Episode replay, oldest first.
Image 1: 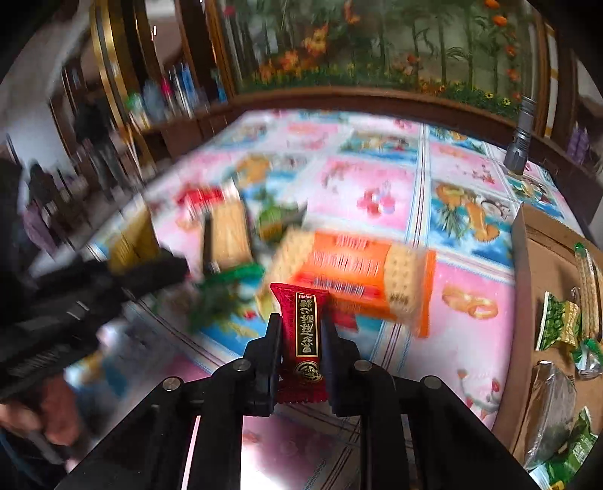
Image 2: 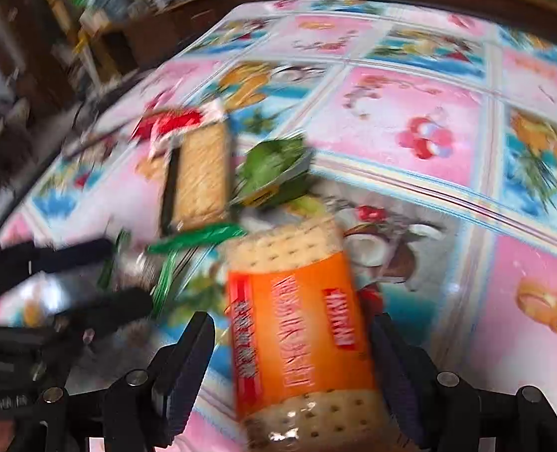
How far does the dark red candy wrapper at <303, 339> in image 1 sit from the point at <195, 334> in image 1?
They're about 9.7 cm apart.
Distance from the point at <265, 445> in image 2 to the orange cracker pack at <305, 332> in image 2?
About 4.6 cm apart.
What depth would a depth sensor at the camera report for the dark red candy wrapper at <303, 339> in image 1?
Depth: 10.7 cm.
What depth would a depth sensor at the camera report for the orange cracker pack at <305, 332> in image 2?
Estimated at 11.1 cm.
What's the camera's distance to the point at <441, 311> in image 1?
14.1 cm, roughly.
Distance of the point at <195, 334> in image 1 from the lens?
About 15.8 cm from the camera.
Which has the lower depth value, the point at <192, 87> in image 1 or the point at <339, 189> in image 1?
Should be the point at <339, 189> in image 1.
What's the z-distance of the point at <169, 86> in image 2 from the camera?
Approximately 34.3 cm.
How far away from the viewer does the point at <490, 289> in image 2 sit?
12.1 cm from the camera.
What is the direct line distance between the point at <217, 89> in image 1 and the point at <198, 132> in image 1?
Looks like 31.7 cm.
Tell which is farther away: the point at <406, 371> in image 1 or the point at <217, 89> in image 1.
I think the point at <217, 89> in image 1.
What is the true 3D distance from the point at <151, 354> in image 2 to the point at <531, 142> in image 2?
Estimated: 29.2 cm.
